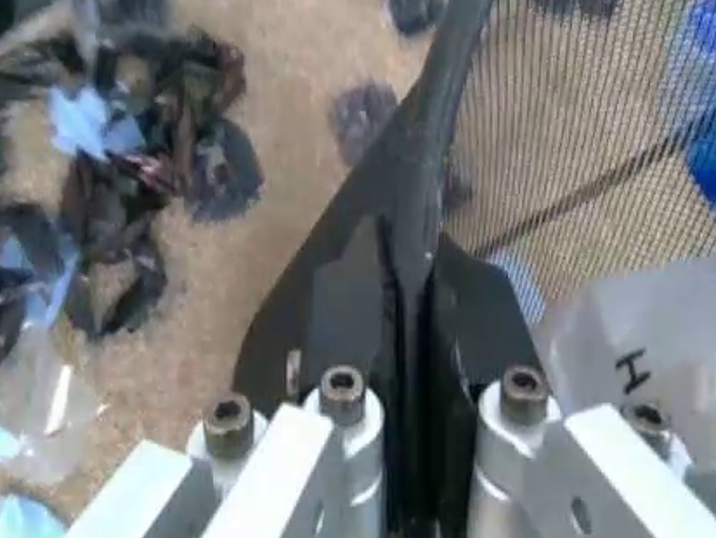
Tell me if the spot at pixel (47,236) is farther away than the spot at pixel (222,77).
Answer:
No
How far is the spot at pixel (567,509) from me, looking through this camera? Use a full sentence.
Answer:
The spot at pixel (567,509) lies at roughly 0.074 meters from the camera.
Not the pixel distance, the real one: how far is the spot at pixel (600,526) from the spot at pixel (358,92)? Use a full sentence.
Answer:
The distance separating the spot at pixel (600,526) and the spot at pixel (358,92) is roughly 0.404 meters.
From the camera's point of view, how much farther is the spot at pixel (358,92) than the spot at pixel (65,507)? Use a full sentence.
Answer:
The difference in camera distance, the spot at pixel (358,92) minus the spot at pixel (65,507), is 0.116 meters.
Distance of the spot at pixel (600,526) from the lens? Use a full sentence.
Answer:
Relative to the camera, the spot at pixel (600,526) sits at a depth of 0.069 meters.
